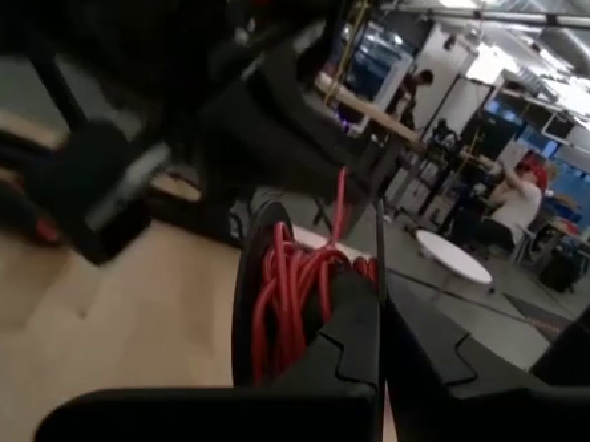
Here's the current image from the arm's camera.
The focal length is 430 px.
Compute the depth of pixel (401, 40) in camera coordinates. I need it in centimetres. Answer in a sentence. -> Along the camera's viewing axis, pixel (401, 40) is 511.3 cm out.
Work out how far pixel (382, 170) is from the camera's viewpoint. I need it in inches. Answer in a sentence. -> Pixel (382, 170) sits 110.9 in from the camera.
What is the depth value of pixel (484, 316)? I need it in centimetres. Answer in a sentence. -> Pixel (484, 316) is at a depth of 332.7 cm.
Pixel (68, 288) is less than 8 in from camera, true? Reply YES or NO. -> NO
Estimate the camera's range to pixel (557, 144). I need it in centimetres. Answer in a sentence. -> Pixel (557, 144) sits 483.9 cm from the camera.
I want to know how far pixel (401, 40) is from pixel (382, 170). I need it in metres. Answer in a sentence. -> A string stretched from pixel (401, 40) to pixel (382, 170) would measure 3.036 m.
